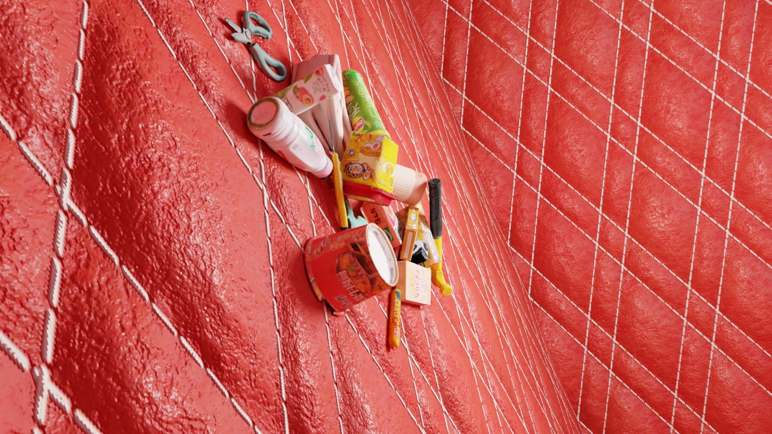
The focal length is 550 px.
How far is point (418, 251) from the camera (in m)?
1.27
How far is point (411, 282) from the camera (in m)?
1.22
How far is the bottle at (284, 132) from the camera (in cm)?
92.4
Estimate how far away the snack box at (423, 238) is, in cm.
133.7
